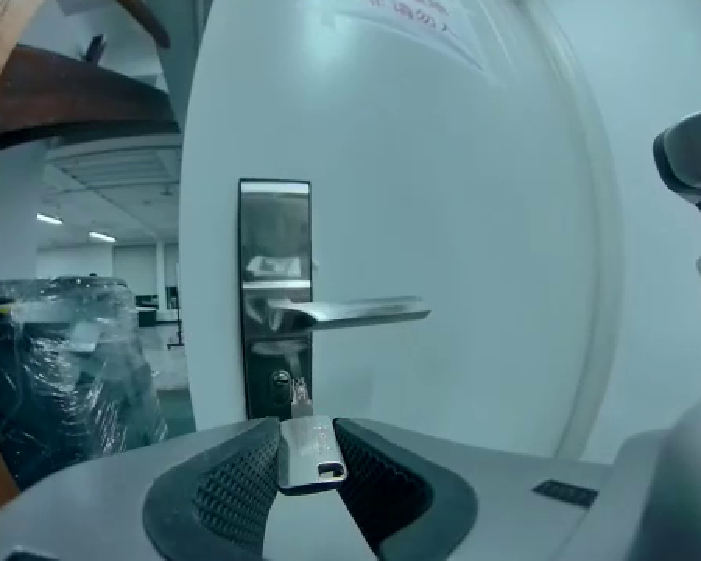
**Question:** How far from the silver key at pixel (306, 449) is the steel lock plate at pixel (274, 246)? Tell me briefly.
**Answer:** I get 6.4 inches.

**Question:** Compared with the lever handle at pixel (348, 314), is point (460, 281) farther from the camera?
**Answer:** yes

**Question:** Could you work out the distance between the keyhole at pixel (282, 387) and the lever handle at pixel (348, 314)? Tell me briefly.
**Answer:** approx 4.0 inches

**Question:** When you look at this photo, can you tell me which of the two, point (440, 314) or the silver key at pixel (306, 449), is positioned farther away from the camera that took it? Tell me briefly.
**Answer:** Point (440, 314), by depth.

**Question:** I need to know: is the keyhole at pixel (282, 387) over 6 inches from the camera?
**Answer:** yes

**Question:** distance camera point (351, 251)
Tell me briefly.
**Answer:** About 9.3 inches.

**Question:** Can you tell how far the steel lock plate at pixel (274, 246) is from the camera? Tell me briefly.
**Answer:** The depth is 7.9 inches.

